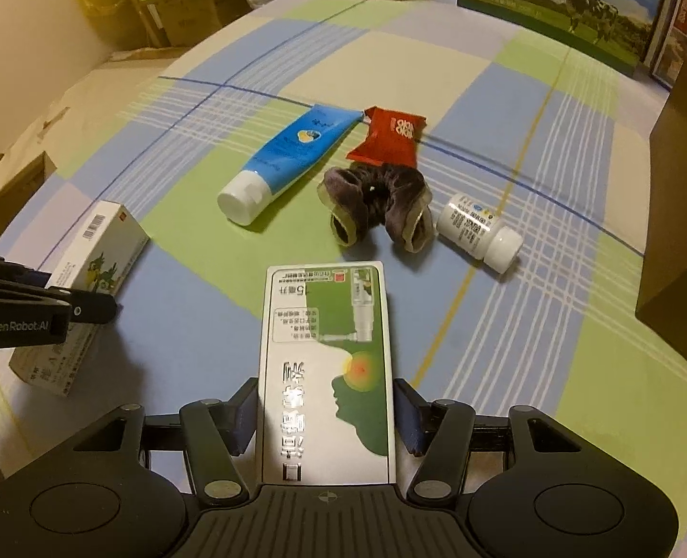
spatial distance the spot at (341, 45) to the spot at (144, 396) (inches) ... 15
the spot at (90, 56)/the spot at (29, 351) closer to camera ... spot at (29, 351)
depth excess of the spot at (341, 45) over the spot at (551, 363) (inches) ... 7
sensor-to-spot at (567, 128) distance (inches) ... 10
